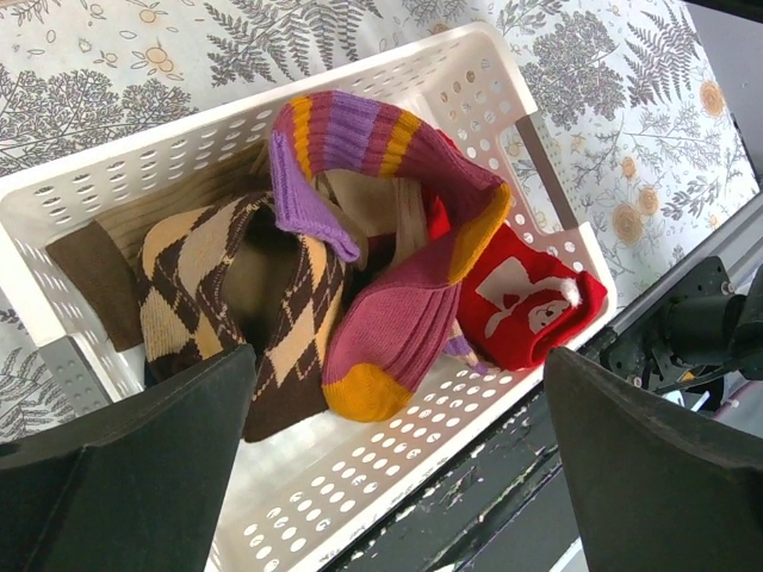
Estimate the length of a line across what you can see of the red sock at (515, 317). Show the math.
True size ≈ 8.1 cm
Edge pixels: (490, 356), (556, 258)
Size in pixels = √((556 - 490)² + (356 - 258)²) = 118 px
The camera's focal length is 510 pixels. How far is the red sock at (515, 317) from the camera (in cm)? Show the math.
Distance = focal length · true size / size in pixels = 510 · 8.1 / 118 = 35.0 cm
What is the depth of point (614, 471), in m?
0.10
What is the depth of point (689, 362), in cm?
47.0
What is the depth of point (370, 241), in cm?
31.6
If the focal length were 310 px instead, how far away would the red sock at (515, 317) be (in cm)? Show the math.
Distance = focal length · true size / size in pixels = 310 · 8.1 / 118 = 21.3 cm
